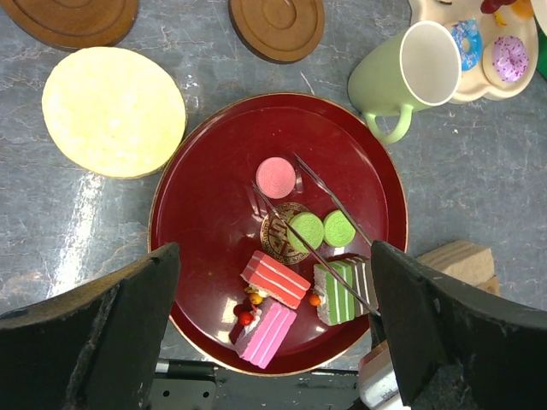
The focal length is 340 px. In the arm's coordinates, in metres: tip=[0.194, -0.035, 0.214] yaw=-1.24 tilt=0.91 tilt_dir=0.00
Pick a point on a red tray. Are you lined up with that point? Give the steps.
Red tray: at (206, 209)
Going straight down, the gripper lands at: (197, 221)
Offset right in the image ≈ 0.009 m
Offset up in the image ≈ 0.012 m
Image right, in the arm's axes = (cos(yaw), sin(yaw)) = (cos(-1.24), sin(-1.24)) = (0.325, -0.946)
Image up, in the arm's axes = (-sin(yaw), cos(yaw)) = (0.946, 0.325)
Move = offset right * image right + offset up * image up = 0.009 * (0.325, -0.946) + 0.012 * (0.946, 0.325) = (0.014, -0.005) m
New position = tip + move = (0.194, -0.035) + (0.014, -0.005) = (0.208, -0.040) m
Length of the move = sqrt(0.014^2 + (-0.005)^2) = 0.015 m
Lined up (within 0.02 m)? 0.015 < 0.02, so yes
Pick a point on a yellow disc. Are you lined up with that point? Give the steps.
Yellow disc: at (113, 107)
Going straight down, the gripper lands at: (197, 221)
Offset right in the image ≈ -0.074 m
Offset up in the image ≈ 0.097 m
Image right, in the arm's axes = (cos(yaw), sin(yaw)) = (cos(-1.24), sin(-1.24)) = (0.325, -0.946)
Image up, in the arm's axes = (-sin(yaw), cos(yaw)) = (0.946, 0.325)
Move = offset right * image right + offset up * image up = -0.074 * (0.325, -0.946) + 0.097 * (0.946, 0.325) = (0.068, 0.102) m
New position = tip + move = (0.194, -0.035) + (0.068, 0.102) = (0.262, 0.067) m
Length of the move = sqrt(0.068^2 + 0.102^2) = 0.123 m
Lined up (within 0.02 m)? 0.123 >= 0.02, so no
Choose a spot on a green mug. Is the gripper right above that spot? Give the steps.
Green mug: at (416, 74)
Going straight down, the gripper lands at: (197, 221)
Offset right in the image ≈ 0.234 m
Offset up in the image ≈ 0.162 m
Image right, in the arm's axes = (cos(yaw), sin(yaw)) = (cos(-1.24), sin(-1.24)) = (0.325, -0.946)
Image up, in the arm's axes = (-sin(yaw), cos(yaw)) = (0.946, 0.325)
Move = offset right * image right + offset up * image up = 0.234 * (0.325, -0.946) + 0.162 * (0.946, 0.325) = (0.229, -0.169) m
New position = tip + move = (0.194, -0.035) + (0.229, -0.169) = (0.423, -0.204) m
Length of the move = sqrt(0.229^2 + (-0.169)^2) = 0.285 m
Lined up (within 0.02 m)? 0.285 >= 0.02, so no
